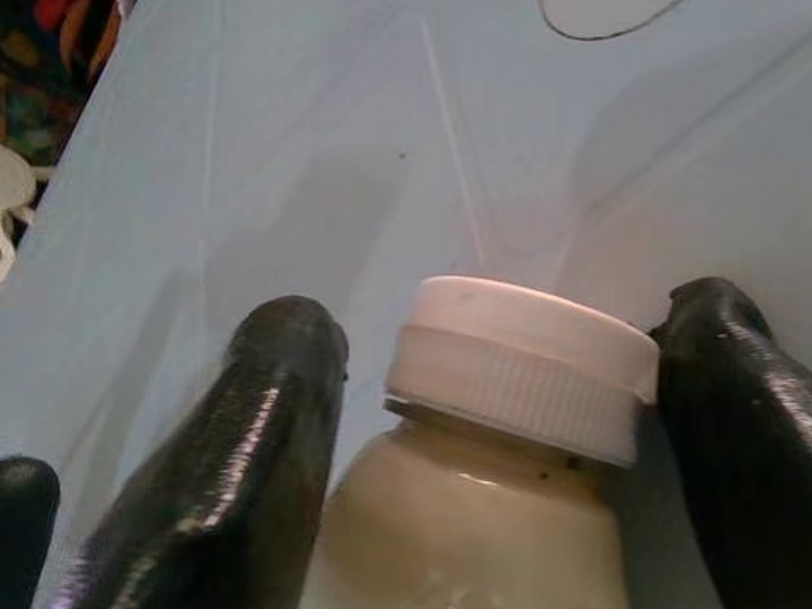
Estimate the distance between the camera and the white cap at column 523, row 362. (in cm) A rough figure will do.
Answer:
The depth is 8 centimetres.
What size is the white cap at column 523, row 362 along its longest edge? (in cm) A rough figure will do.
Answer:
It's about 4 centimetres long.
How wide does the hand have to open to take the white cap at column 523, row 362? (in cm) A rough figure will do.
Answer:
Something like 2 centimetres.
